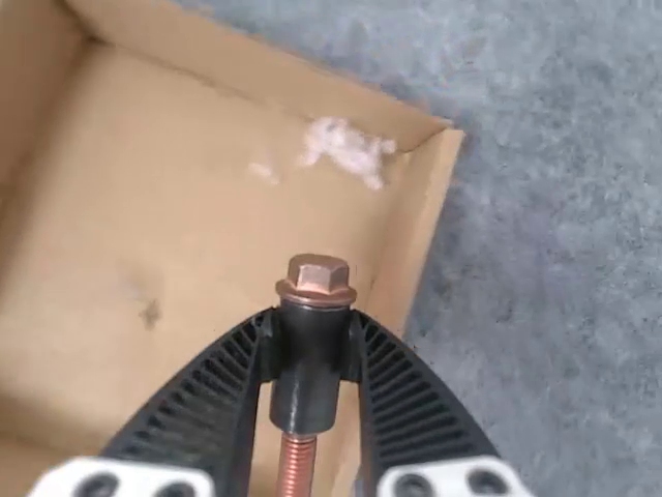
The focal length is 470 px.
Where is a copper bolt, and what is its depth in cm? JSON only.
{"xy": [293, 473], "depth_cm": 13.8}
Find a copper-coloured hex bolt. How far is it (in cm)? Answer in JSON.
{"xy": [316, 282], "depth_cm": 11.9}
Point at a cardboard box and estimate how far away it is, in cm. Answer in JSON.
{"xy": [146, 240], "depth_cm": 23.8}
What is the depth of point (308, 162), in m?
0.247
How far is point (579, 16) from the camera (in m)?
0.277
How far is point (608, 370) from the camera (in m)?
0.275
